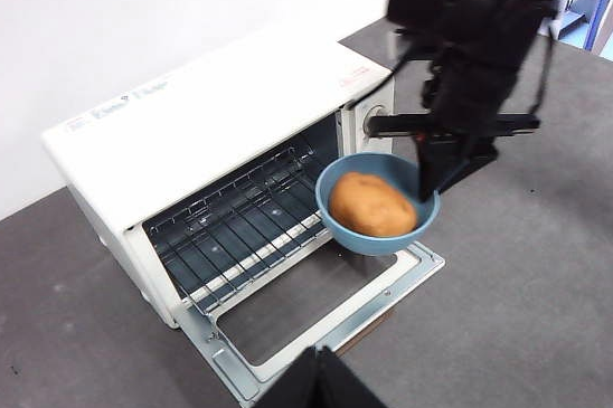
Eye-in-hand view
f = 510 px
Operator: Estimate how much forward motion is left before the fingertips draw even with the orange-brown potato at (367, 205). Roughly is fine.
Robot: 41 cm
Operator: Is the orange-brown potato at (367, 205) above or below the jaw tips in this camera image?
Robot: above
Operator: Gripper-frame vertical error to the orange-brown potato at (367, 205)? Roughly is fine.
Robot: down: 6 cm
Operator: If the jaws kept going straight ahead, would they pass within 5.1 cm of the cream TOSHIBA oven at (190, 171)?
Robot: no
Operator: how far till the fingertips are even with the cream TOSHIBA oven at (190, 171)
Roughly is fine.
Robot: 40 cm
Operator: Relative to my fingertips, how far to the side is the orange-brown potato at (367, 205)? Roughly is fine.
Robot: right: 5 cm
